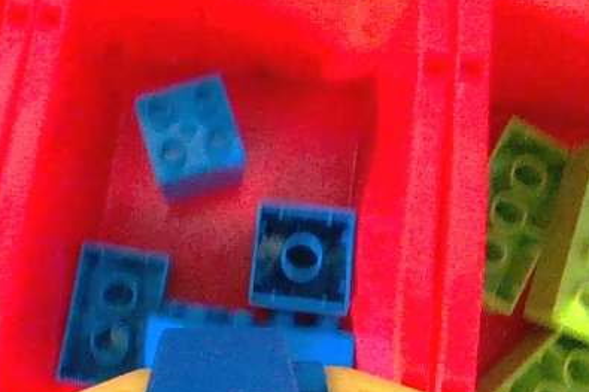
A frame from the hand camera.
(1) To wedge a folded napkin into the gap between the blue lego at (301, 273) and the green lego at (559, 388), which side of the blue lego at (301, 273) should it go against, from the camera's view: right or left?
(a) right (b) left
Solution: a
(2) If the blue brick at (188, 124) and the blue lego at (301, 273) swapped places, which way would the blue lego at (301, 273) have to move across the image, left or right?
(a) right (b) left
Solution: b
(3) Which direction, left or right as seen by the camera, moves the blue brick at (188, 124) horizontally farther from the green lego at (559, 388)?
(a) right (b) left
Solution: b
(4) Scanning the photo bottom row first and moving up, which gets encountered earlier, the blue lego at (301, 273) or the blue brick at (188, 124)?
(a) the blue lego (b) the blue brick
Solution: a
